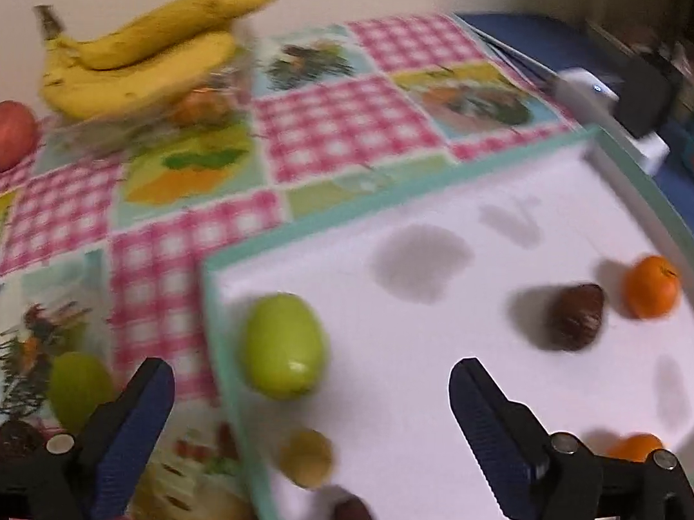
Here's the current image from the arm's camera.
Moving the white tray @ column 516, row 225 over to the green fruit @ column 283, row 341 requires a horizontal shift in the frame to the left.
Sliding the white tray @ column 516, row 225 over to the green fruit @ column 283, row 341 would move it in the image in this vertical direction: down.
